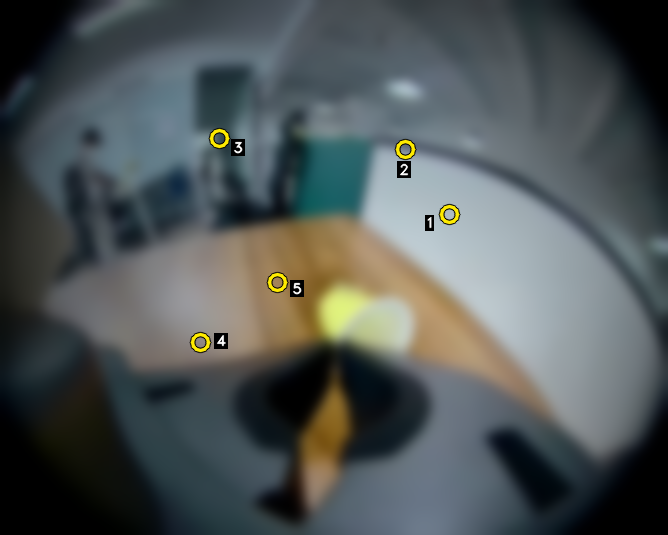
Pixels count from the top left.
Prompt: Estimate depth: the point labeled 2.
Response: I'd estimate 9.9 in.

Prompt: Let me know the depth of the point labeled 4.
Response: About 5.3 in from the camera.

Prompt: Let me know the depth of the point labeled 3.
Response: About 107.2 in from the camera.

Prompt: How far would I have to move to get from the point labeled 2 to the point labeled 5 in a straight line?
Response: 13.1 in or so.

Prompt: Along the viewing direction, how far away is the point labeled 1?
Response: Close to 8.8 in.

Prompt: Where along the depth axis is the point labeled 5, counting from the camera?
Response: Looks like 8.7 in.

